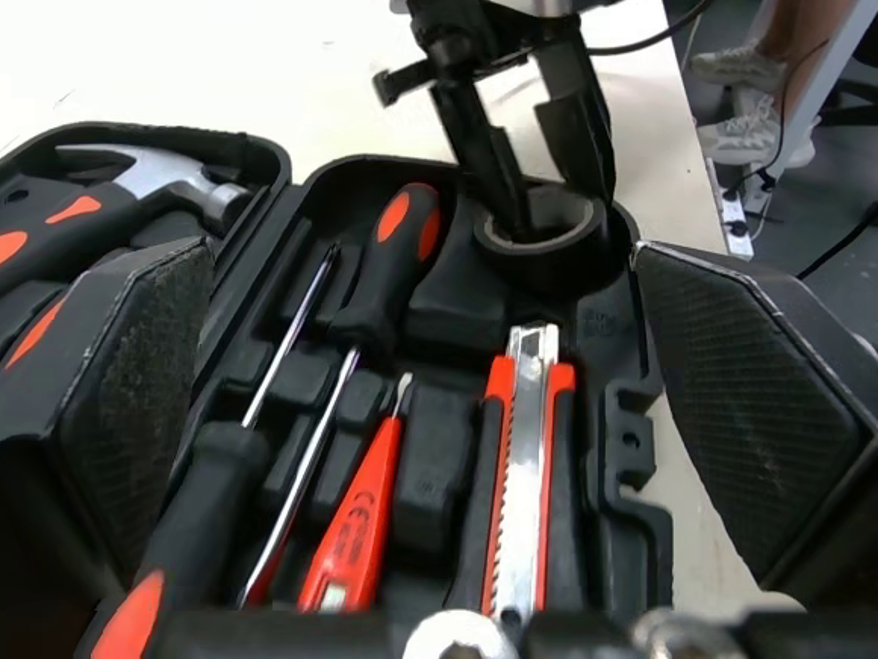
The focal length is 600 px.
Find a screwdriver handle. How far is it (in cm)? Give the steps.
Pixel: (404, 235)
Endpoints: (363, 253), (420, 278)
Span in pixels = √((420 − 363)² + (278 − 253)²) = 62 px
Physical span ≈ 2.4 cm
Depth = focal length × physical span ÷ span in pixels = 600 × 2.4 ÷ 62 = 23.2 cm
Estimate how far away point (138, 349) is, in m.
0.069
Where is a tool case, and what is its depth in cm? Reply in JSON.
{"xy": [38, 506], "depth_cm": 5.7}
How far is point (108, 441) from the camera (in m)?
0.062
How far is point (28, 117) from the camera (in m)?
0.370
